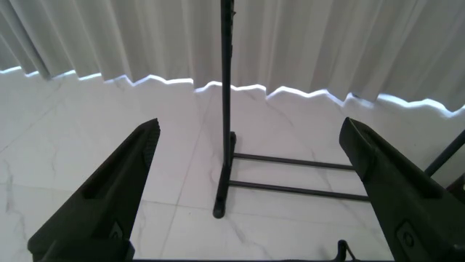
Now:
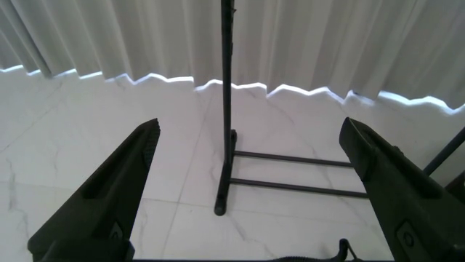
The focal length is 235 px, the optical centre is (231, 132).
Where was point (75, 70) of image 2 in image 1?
[74, 71]
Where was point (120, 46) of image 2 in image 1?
[120, 48]
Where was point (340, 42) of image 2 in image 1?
[339, 45]
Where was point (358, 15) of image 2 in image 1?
[357, 18]
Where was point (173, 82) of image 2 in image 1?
[172, 84]
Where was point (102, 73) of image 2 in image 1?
[101, 74]
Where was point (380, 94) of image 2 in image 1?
[379, 97]
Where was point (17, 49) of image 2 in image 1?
[16, 51]
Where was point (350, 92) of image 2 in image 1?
[349, 94]
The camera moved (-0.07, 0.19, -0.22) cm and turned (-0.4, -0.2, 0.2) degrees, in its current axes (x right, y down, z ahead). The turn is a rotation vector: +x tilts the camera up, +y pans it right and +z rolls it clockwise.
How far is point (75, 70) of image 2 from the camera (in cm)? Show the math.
In image 1: (74, 71)
Lens distortion: small
Corrected for the turn = (74, 71) rotated by (0.4, 0.2, -0.2) degrees = (75, 70)
Disparity in x = 75 − 75 = 0 px, too small to triangulate
Depth ≈ 145.2 cm
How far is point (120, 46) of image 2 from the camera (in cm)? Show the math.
In image 1: (120, 48)
Lens distortion: small
Corrected for the turn = (120, 48) rotated by (0.4, 0.2, -0.2) degrees = (120, 47)
Disparity in y = 47 − 46 = 1 px, too small to triangulate
Depth ≈ 130.4 cm
